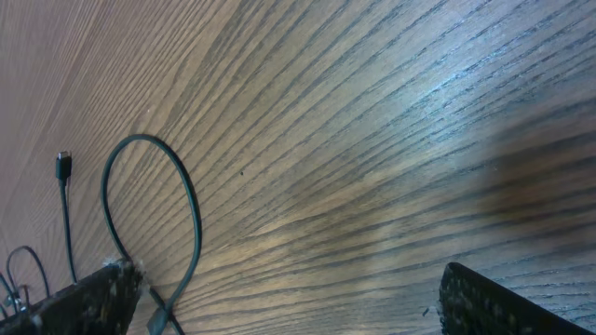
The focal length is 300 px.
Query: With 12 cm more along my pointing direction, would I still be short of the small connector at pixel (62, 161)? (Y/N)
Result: Y
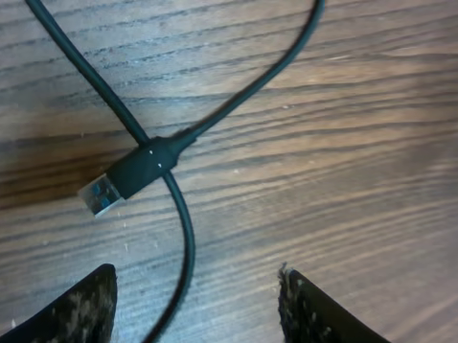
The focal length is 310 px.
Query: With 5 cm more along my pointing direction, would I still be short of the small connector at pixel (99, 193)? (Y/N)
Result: N
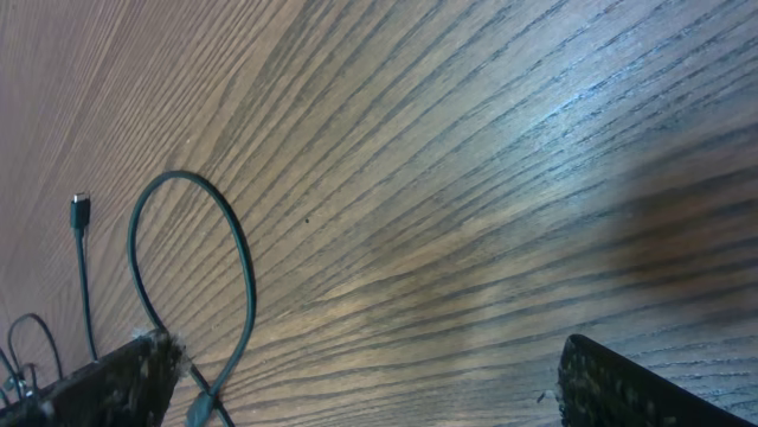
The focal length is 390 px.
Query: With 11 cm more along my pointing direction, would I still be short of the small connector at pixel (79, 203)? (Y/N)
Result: Y
